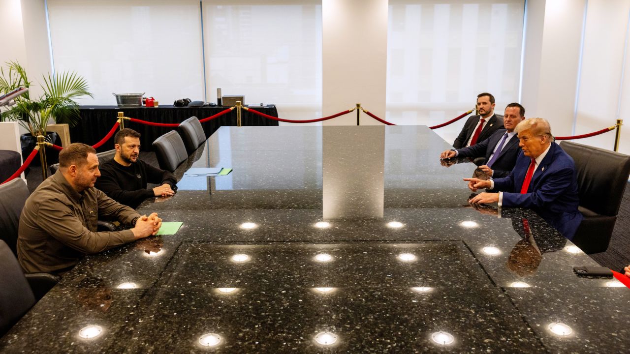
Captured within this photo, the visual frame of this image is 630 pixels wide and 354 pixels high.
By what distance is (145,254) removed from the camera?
1.65 meters

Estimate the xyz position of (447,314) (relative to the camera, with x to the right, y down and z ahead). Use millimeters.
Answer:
(313, 324, 1228)

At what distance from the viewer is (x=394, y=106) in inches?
335

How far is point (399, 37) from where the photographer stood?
27.1 feet

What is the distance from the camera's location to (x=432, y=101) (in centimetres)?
847

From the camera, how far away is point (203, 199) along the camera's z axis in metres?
2.31

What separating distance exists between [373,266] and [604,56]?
6.65 m

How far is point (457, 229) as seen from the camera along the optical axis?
1857 mm

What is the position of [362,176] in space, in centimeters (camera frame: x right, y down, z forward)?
(25, 0, 276)

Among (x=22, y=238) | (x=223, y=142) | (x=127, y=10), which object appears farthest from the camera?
(x=127, y=10)

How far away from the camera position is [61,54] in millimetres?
8273

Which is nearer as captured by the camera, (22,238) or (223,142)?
(22,238)

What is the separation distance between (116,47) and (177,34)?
0.99 meters

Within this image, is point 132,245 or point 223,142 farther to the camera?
point 223,142

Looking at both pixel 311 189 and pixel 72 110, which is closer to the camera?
pixel 311 189

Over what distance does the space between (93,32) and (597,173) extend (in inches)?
301

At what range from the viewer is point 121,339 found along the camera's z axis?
1133mm

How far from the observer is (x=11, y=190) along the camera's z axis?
2.34m

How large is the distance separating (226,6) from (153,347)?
7.77 metres

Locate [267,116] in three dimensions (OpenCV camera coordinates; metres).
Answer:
(-0.60, -0.75, 6.50)

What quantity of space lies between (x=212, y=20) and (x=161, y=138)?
209 inches

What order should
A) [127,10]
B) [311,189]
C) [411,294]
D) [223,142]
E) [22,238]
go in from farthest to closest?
[127,10]
[223,142]
[311,189]
[22,238]
[411,294]

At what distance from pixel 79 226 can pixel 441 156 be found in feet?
7.69
